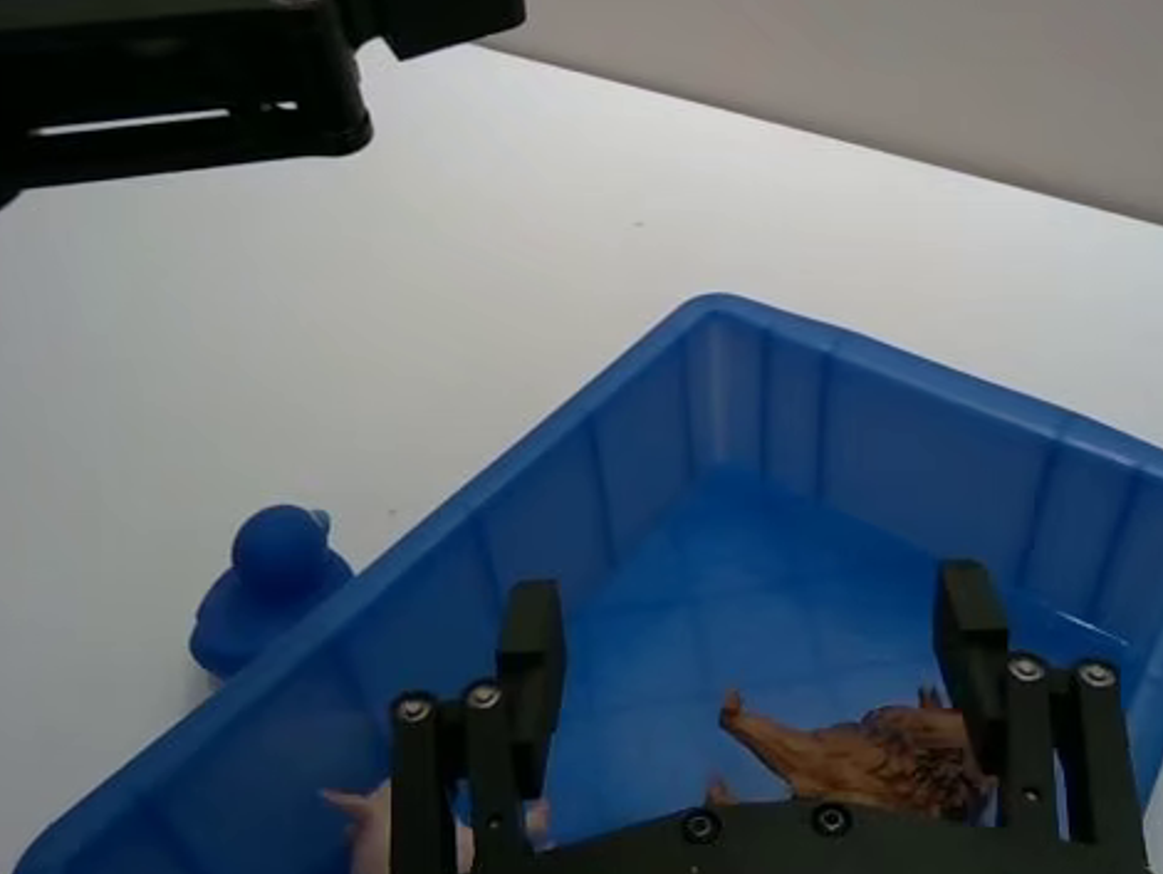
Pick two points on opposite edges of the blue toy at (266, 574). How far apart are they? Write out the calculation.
Actual span ≈ 5.3 cm
Endpoints: (191, 638), (330, 522)
Apparent span = √((330 − 191)² + (638 − 522)²) = 181 px
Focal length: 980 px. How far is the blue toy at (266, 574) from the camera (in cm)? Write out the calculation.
Depth = focal length × actual span / apparent span = 980 × 5.3 / 181 = 28.7 cm
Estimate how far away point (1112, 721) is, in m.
0.143
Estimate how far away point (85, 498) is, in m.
0.372
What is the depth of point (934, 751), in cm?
24.3
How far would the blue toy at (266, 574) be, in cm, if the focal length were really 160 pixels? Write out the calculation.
Depth = focal length × actual span / apparent span = 160 × 5.3 / 181 = 4.7 cm
